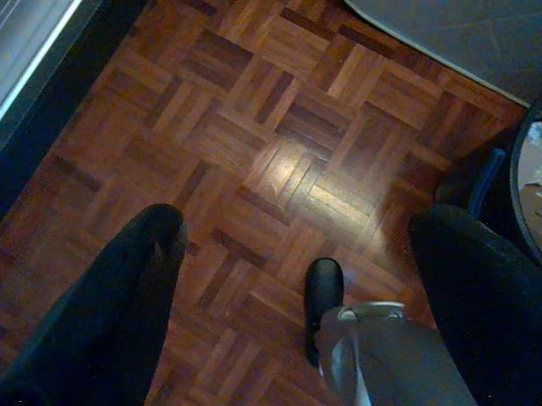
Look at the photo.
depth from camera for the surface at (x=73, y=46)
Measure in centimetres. 62.8
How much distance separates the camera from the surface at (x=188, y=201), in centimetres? 66.5
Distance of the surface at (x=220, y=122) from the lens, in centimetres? 67.9
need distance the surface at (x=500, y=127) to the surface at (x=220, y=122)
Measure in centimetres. 54.0
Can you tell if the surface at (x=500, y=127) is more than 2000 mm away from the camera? no
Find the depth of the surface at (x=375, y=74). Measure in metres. 0.675
